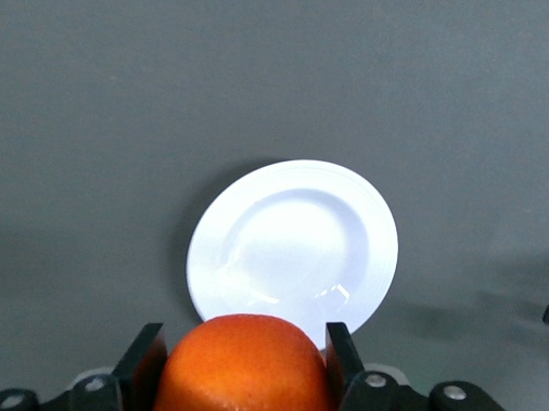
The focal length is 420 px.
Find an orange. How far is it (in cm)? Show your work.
Position in the image: (243, 386)
Endpoints: (160, 386), (328, 386)
Apparent span = 328 - 160 = 168 px
True span: about 5.4 cm
Depth = focal length * true span / apparent span = 420 * 5.4 / 168 = 13.5 cm
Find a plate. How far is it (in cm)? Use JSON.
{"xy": [292, 245], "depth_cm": 45.4}
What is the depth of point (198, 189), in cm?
42.4
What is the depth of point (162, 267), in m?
0.440
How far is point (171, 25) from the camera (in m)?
0.374
